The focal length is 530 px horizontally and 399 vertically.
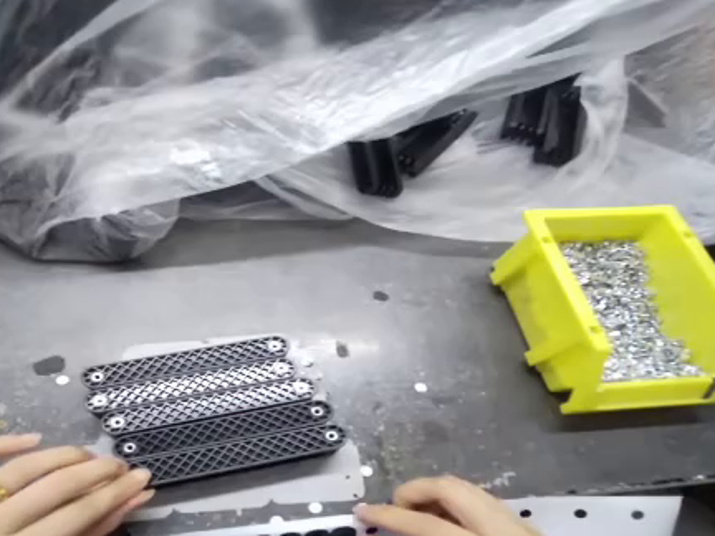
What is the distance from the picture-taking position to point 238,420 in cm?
29.8

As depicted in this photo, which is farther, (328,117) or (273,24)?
(273,24)

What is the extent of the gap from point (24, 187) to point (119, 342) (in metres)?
0.158

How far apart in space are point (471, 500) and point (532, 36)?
35.5 centimetres

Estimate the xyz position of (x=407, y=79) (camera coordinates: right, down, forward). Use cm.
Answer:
(2.5, -15.3, 37.4)

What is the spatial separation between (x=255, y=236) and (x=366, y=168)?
0.118m

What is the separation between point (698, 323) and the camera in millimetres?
410

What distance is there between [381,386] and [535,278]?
14.9cm

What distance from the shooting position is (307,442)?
0.301 meters

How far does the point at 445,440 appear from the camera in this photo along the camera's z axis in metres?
0.357

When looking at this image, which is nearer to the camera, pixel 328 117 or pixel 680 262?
pixel 328 117

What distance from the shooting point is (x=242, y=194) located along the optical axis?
0.454 meters

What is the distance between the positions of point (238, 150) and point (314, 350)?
0.190m

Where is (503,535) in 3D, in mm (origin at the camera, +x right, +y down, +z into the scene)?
(72, 178, 260)

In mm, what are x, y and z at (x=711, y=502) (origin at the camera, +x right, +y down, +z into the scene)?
(404, 364, 656)

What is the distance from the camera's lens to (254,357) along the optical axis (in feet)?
1.091

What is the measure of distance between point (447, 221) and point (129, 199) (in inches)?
10.02

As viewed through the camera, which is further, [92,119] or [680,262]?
[680,262]

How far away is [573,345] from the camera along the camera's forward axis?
36.7cm

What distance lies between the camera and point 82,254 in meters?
0.373

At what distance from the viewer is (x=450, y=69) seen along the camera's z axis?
1.225ft
